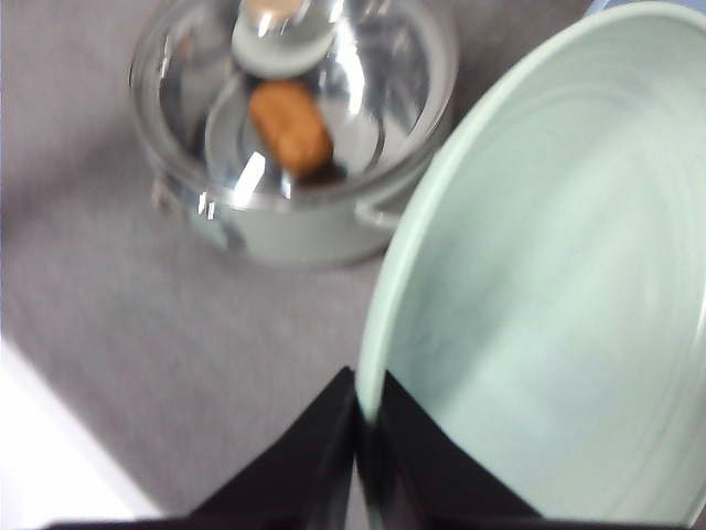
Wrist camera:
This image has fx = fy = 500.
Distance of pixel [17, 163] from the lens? 0.513 metres
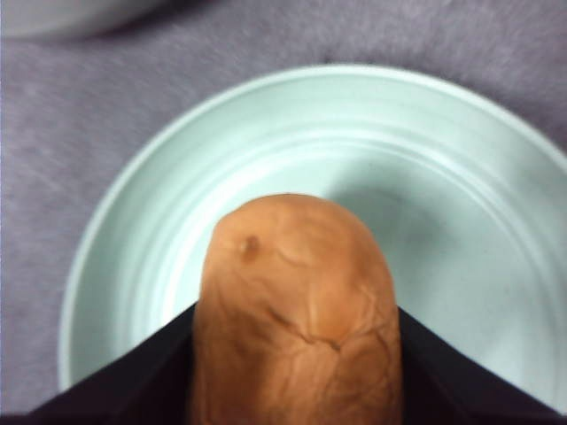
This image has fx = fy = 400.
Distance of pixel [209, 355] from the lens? 0.084 metres
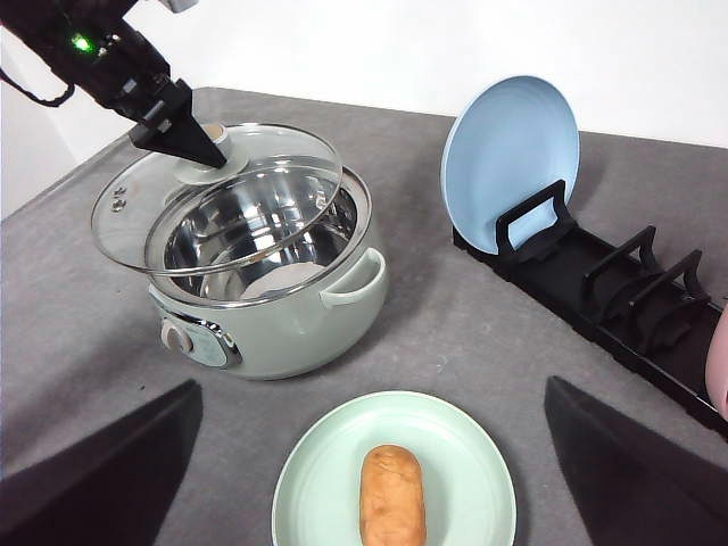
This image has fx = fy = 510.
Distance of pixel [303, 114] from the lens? 0.977 metres
